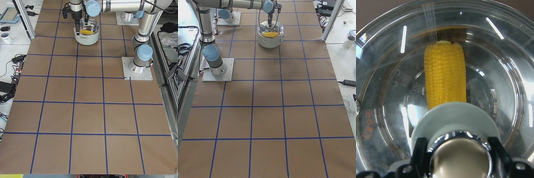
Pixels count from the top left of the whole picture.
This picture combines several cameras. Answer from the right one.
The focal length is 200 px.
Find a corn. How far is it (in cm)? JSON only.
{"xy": [445, 74], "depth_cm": 23.1}
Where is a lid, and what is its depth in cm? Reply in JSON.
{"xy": [519, 78], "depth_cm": 25.8}
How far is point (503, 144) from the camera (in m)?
0.28
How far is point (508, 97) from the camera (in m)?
0.28
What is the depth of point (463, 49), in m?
0.25
